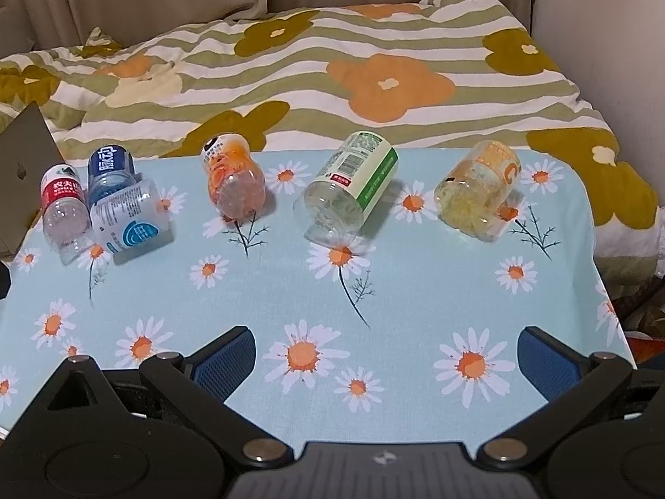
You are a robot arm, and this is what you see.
> Pulling the orange cup at pixel (232, 181) to centre it in the picture: is the trailing edge its right or left side?
a. right
b. left
b. left
> If you trim the photo inward from its left edge, which gets cut off first, the yellow cup at pixel (479, 190) or the orange cup at pixel (232, 181)?
a. the yellow cup
b. the orange cup
b. the orange cup
> If I'm looking into the lens and want the yellow cup at pixel (479, 190) moved next to the green-label cup at pixel (347, 195), do I move it to my right or left?
a. left
b. right
b. right
